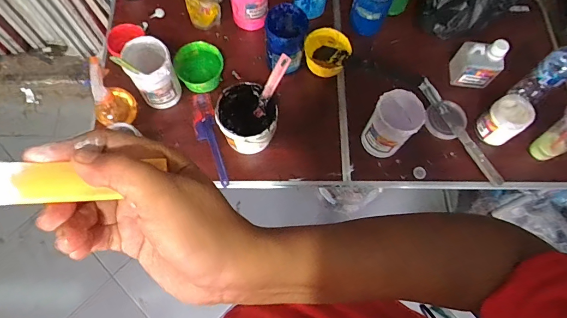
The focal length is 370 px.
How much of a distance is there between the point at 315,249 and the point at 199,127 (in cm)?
69.7

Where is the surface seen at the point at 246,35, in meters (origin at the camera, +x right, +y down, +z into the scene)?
(-0.097, -0.320, 0.971)

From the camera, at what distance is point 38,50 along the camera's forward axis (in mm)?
1565

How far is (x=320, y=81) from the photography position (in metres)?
0.94

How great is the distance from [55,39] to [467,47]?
1.54 meters

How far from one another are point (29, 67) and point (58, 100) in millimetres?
177

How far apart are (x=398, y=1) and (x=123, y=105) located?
75.9 centimetres

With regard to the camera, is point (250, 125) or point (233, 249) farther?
point (250, 125)

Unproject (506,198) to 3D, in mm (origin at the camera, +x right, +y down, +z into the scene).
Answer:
(669, 119, 1126)

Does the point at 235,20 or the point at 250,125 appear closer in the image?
the point at 250,125

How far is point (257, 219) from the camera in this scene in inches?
61.47

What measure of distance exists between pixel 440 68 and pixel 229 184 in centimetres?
63.6

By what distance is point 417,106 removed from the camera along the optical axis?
2.510 ft

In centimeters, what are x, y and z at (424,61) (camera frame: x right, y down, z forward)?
(39.6, -27.3, 105.3)

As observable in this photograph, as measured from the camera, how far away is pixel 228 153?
0.89m

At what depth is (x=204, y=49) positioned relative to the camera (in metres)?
0.89

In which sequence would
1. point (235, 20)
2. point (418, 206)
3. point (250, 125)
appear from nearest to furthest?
1. point (250, 125)
2. point (235, 20)
3. point (418, 206)

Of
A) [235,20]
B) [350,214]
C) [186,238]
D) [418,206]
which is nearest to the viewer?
[186,238]

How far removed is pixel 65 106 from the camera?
5.262 feet

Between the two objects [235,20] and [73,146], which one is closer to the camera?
[73,146]

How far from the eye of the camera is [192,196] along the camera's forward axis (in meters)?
0.20

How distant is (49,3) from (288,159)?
1055 millimetres

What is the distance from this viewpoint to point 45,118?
5.289 feet
